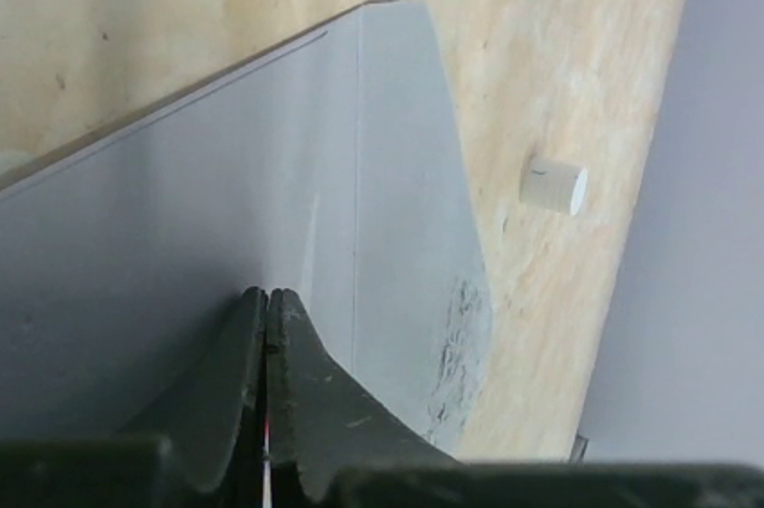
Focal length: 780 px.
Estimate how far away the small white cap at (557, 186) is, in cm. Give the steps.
Physical size: about 2.3 cm
Opposite edges: (524, 177), (584, 193)
Size in the image = sqrt((584 - 524)^2 + (193 - 177)^2) = 62 px
Depth = focal length * physical size / size in the image = 780 * 2.3 / 62 = 28.9 cm
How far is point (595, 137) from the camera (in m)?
0.41
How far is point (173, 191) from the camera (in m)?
0.12
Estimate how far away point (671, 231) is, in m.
0.67
